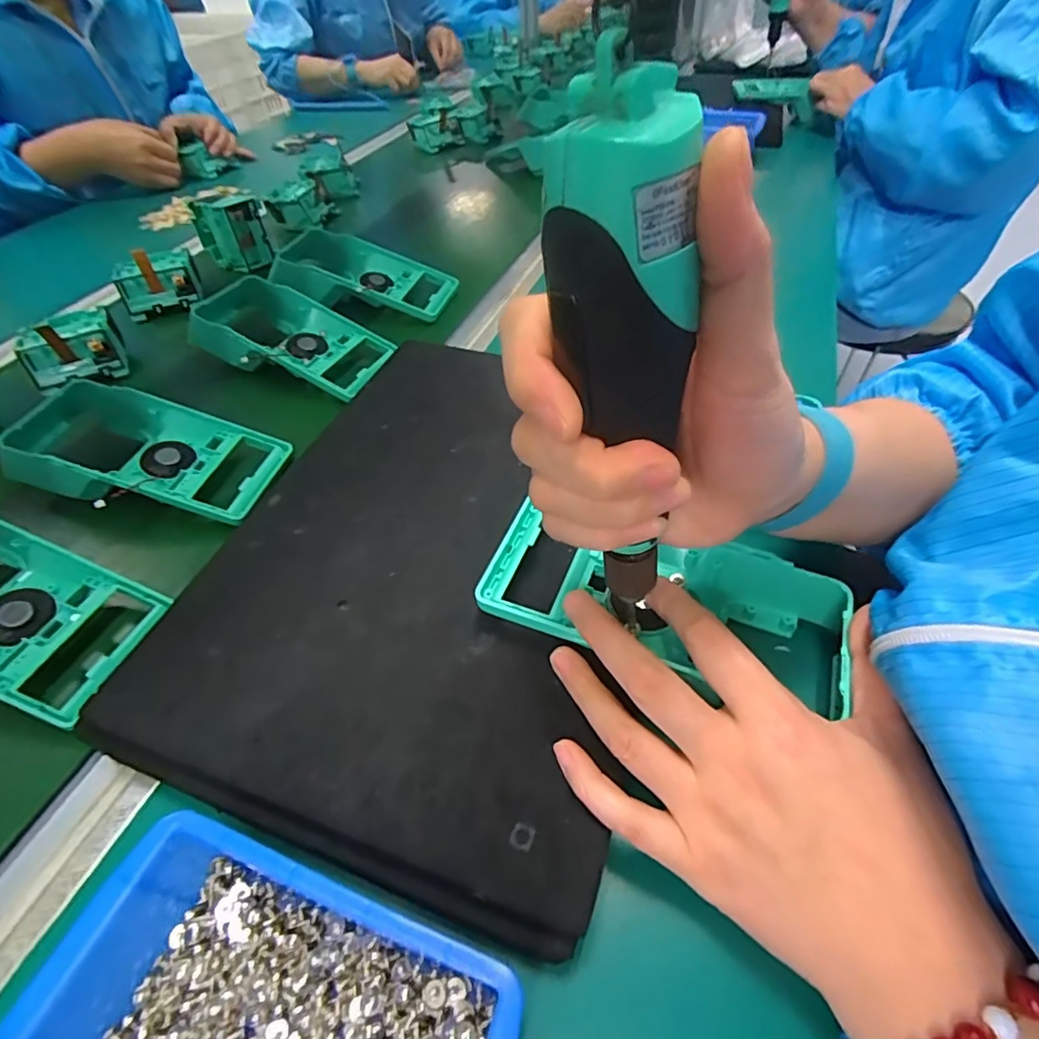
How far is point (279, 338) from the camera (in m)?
0.47
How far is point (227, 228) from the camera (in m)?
0.61
